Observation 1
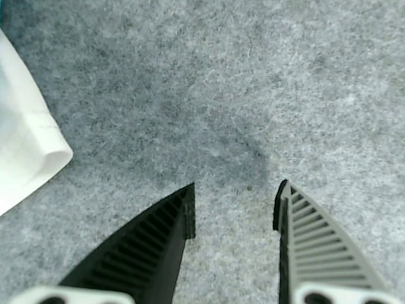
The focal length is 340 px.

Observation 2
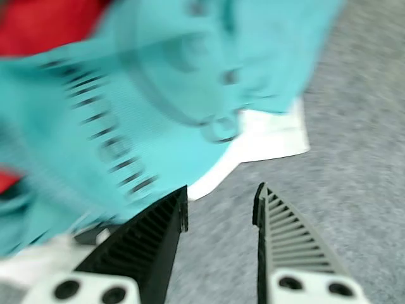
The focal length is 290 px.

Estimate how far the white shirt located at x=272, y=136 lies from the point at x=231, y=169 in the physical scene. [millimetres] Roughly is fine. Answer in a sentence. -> Taking depth into account, the point at x=231, y=169 and the white shirt located at x=272, y=136 are 41 millimeters apart.
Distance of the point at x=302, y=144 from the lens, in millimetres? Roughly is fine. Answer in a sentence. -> The camera sees the point at x=302, y=144 at a depth of 228 millimeters.
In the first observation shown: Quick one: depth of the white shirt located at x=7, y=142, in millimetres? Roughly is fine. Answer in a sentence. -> The photo places the white shirt located at x=7, y=142 at a depth of 119 millimeters.
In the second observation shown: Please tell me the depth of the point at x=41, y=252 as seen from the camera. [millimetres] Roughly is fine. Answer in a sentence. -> The point at x=41, y=252 is at a depth of 192 millimeters.
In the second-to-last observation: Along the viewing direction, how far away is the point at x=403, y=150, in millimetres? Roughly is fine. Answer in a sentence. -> The photo places the point at x=403, y=150 at a depth of 132 millimeters.
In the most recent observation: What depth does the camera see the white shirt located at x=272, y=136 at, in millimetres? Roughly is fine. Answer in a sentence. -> Along the camera's viewing axis, the white shirt located at x=272, y=136 is 221 millimeters out.
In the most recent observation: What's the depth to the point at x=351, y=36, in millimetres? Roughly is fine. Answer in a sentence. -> The point at x=351, y=36 sits 224 millimeters from the camera.
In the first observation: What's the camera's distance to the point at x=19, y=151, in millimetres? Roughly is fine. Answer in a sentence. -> The photo places the point at x=19, y=151 at a depth of 118 millimeters.
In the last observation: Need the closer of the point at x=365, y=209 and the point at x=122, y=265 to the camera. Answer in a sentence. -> Of the point at x=122, y=265 and the point at x=365, y=209, the one nearer the lens is the point at x=122, y=265.
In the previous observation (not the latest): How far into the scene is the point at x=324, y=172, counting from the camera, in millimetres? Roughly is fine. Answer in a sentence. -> The camera is separated from the point at x=324, y=172 by 134 millimeters.
